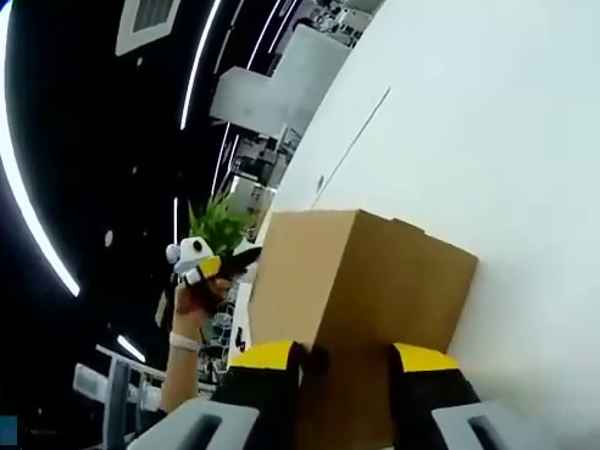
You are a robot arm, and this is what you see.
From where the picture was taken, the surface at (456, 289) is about 12.8 cm away.
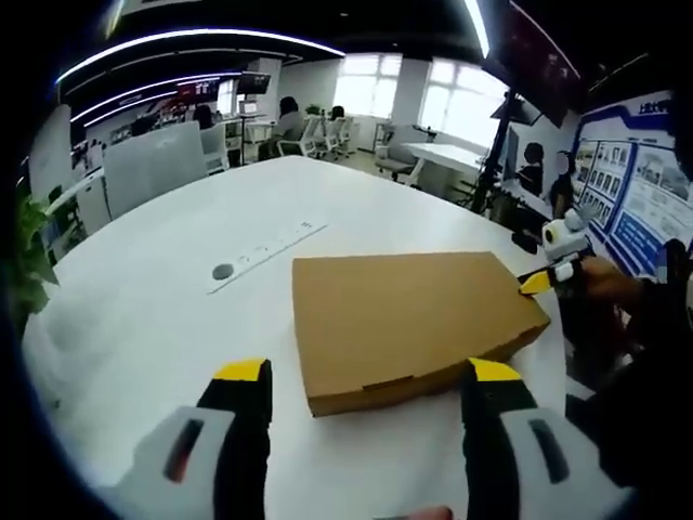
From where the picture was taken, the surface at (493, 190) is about 76.7 cm away.
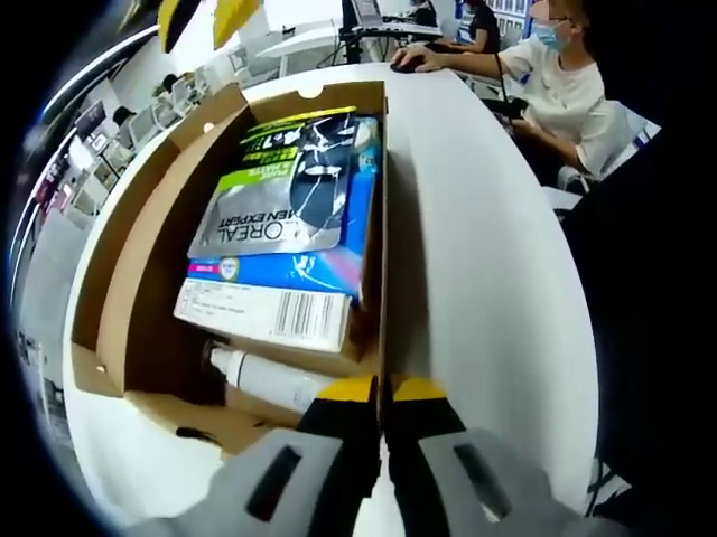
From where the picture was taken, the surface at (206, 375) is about 14.9 cm away.
